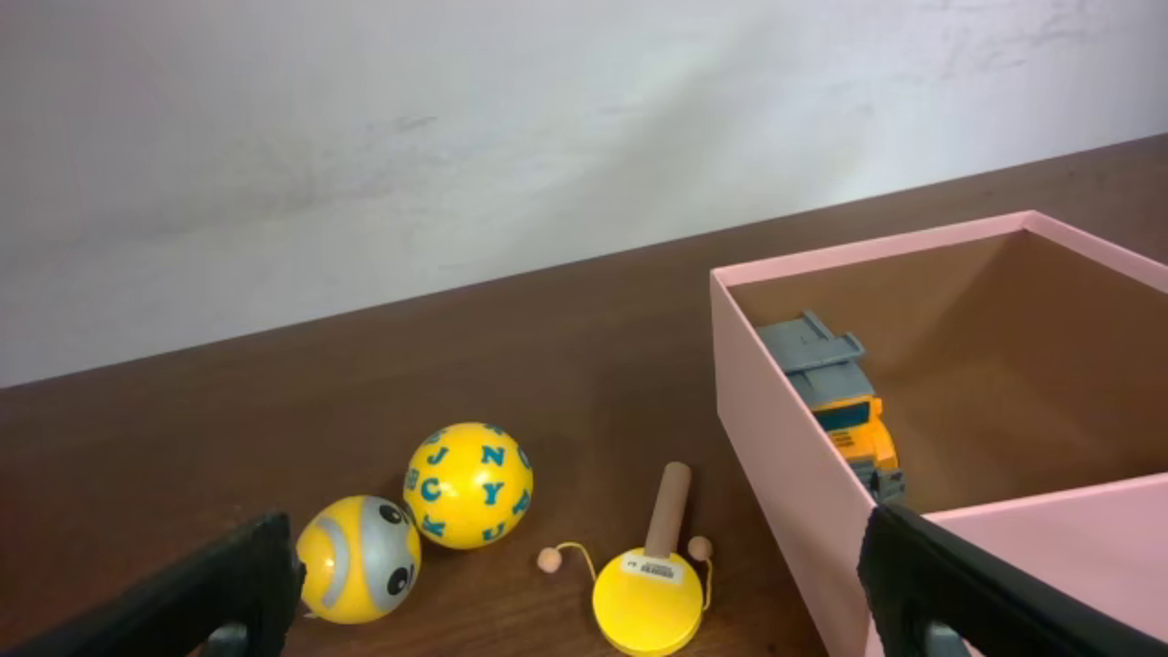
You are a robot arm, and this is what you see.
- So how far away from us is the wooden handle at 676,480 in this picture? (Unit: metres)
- 0.314 metres.
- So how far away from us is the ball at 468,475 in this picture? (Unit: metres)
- 0.281 metres.
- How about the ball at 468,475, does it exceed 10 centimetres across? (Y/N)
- N.
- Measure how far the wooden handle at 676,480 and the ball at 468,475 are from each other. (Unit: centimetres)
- 10.9 centimetres.
